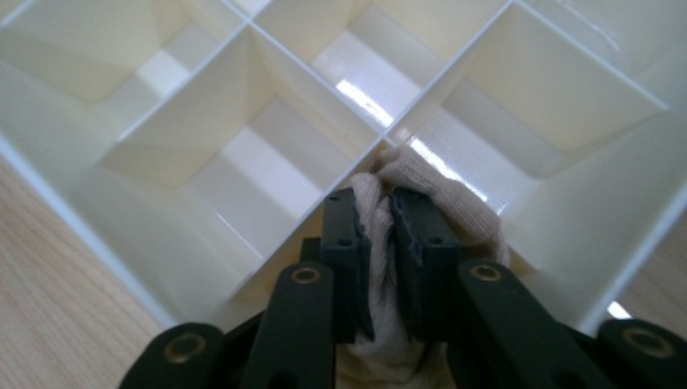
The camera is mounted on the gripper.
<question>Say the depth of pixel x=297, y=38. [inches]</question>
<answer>5.4 inches</answer>
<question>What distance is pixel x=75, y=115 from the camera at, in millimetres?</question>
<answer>134 millimetres</answer>
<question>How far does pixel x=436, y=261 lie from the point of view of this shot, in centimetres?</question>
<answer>7.3 centimetres</answer>
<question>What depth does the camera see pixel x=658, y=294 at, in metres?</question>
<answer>0.138 metres</answer>
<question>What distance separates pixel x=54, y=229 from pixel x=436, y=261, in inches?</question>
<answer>6.4 inches</answer>
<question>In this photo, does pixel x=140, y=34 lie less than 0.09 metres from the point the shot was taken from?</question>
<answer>nope</answer>
